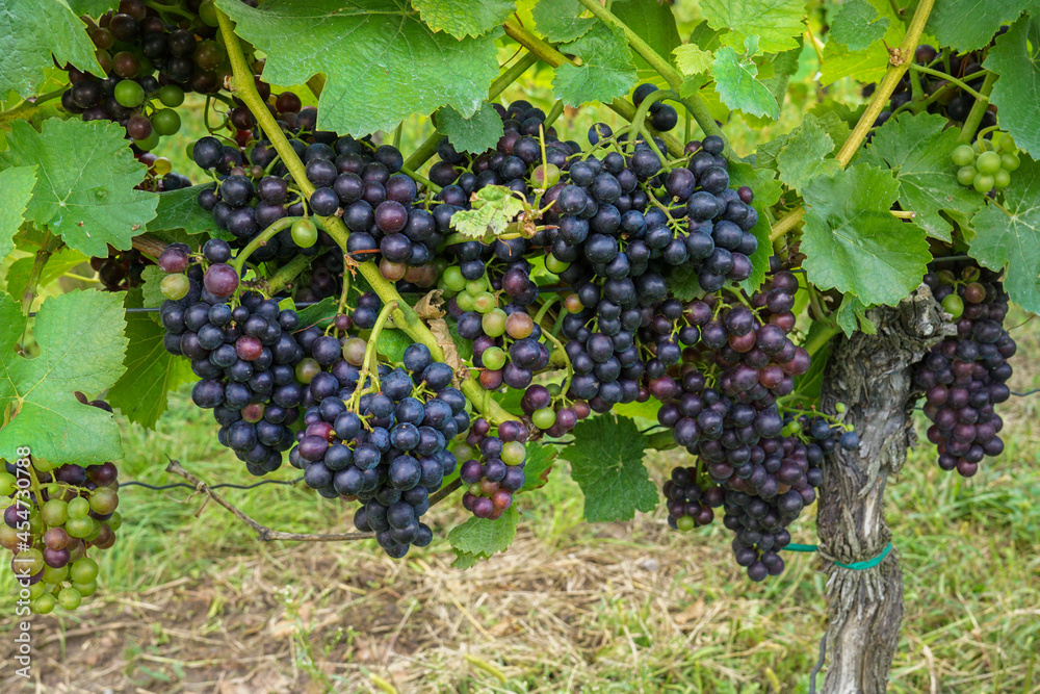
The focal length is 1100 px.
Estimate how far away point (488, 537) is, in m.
0.654
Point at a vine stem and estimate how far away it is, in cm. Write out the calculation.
Position in the image: (977, 110)
Endpoints: (963, 142), (994, 73)
Span in the image = √((994 - 963)² + (142 - 73)²) = 76 px
Actual span ≈ 5.0 cm
Depth = focal length · actual span / span in the image = 1100 · 5.0 / 76 = 72.4 cm
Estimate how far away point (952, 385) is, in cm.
81.9
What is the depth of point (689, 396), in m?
0.718
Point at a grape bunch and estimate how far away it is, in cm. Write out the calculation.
Position in the image: (233, 353)
Endpoints: (181, 245), (281, 463)
Span in the image = √((281 - 181)² + (463 - 245)²) = 240 px
Actual span ≈ 13.2 cm
Depth = focal length · actual span / span in the image = 1100 · 13.2 / 240 = 60.5 cm
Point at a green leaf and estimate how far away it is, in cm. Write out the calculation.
Position in the image: (147, 369)
Endpoints: (139, 289), (147, 428)
Span in the image = √((147 - 139)² + (428 - 289)²) = 139 px
Actual span ≈ 9.5 cm
Depth = focal length · actual span / span in the image = 1100 · 9.5 / 139 = 75.2 cm
